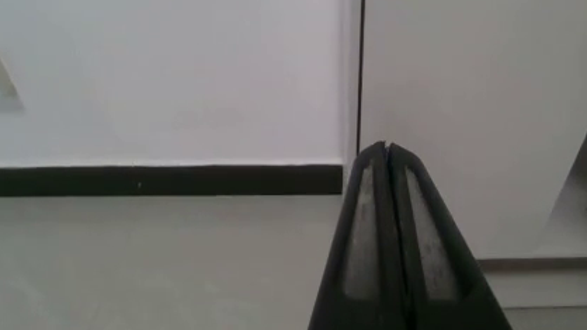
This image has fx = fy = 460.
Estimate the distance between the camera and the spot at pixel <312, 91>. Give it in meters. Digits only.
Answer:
0.867
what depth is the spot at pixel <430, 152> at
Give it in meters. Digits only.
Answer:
0.546
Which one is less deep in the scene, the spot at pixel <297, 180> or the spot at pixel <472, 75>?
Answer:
spot at pixel <472, 75>
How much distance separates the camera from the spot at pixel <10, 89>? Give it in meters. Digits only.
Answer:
0.914
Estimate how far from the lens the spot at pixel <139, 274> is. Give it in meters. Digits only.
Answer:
0.908
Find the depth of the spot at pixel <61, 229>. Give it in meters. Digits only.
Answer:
1.005
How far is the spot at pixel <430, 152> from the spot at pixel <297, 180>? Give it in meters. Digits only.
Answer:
0.474
